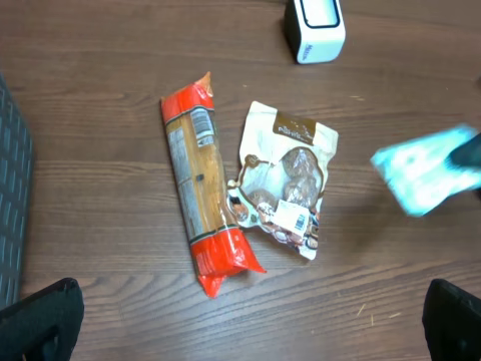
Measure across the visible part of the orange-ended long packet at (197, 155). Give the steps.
Real size: about 26.8 cm
Edges: (180, 90), (231, 275)
Size in pixels = sqrt((231 - 180)^2 + (275 - 90)^2) = 192 px
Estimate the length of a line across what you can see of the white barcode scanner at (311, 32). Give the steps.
Real size: about 11.0 cm
Edges: (285, 32), (345, 32)
Size in pixels = 345 - 285 = 60 px
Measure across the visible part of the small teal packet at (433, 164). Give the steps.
Real size: about 7.1 cm
Edges: (419, 137), (449, 195)
Size in pixels = sqrt((449 - 419)^2 + (195 - 137)^2) = 65 px
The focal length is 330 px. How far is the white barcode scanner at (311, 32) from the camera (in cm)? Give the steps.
Distance = focal length * real size / size in pixels = 330 * 11.0 / 60 = 60.5 cm
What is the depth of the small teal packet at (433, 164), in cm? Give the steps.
Distance = focal length * real size / size in pixels = 330 * 7.1 / 65 = 36.0 cm
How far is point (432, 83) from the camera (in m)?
0.657
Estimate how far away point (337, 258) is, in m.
0.467
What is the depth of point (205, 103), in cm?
46.1
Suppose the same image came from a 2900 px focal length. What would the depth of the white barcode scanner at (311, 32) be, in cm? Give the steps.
Distance = focal length * real size / size in pixels = 2900 * 11.0 / 60 = 531.7 cm
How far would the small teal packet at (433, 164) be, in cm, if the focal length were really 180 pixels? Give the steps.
Distance = focal length * real size / size in pixels = 180 * 7.1 / 65 = 19.7 cm
